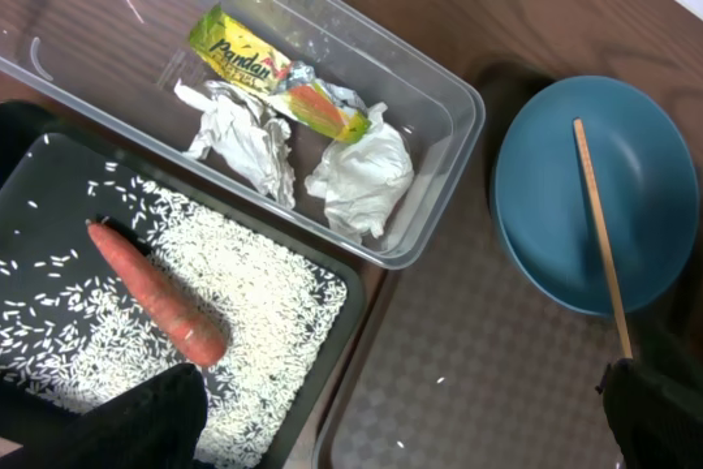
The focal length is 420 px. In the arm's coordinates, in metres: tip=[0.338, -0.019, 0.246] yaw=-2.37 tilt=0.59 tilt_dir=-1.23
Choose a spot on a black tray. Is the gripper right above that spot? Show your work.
Black tray: at (21, 417)
Spot straight below the gripper: (314, 298)
Offset right in the image ≈ -0.189 m
Offset up in the image ≈ -0.077 m
Image right, in the arm's axes = (cos(yaw), sin(yaw)) = (cos(-2.37), sin(-2.37)) = (-0.717, -0.697)
Image up, in the arm's axes = (-sin(yaw), cos(yaw)) = (0.697, -0.717)
Move = offset right × image right + offset up × image up = -0.189 × (-0.717, -0.697) + (-0.077) × (0.697, -0.717) = (0.082, 0.187) m
New position = tip + move = (0.338, -0.019) + (0.082, 0.187) = (0.420, 0.168) m
Length of the move = √(0.082² + 0.187²) = 0.204 m
Lined up (within 0.02 m)? 0.204 ≥ 0.02, so no
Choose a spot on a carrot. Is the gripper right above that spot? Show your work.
Carrot: at (197, 338)
Spot straight below the gripper: (314, 298)
Offset right in the image ≈ -0.082 m
Offset up in the image ≈ -0.026 m
Image right, in the arm's axes = (cos(yaw), sin(yaw)) = (cos(-2.37), sin(-2.37)) = (-0.717, -0.697)
Image up, in the arm's axes = (-sin(yaw), cos(yaw)) = (0.697, -0.717)
Move = offset right × image right + offset up × image up = -0.082 × (-0.717, -0.697) + (-0.026) × (0.697, -0.717) = (0.041, 0.076) m
New position = tip + move = (0.338, -0.019) + (0.041, 0.076) = (0.379, 0.057) m
Length of the move = √(0.041² + 0.076²) = 0.086 m
Lined up (within 0.02 m)? 0.086 ≥ 0.02, so no
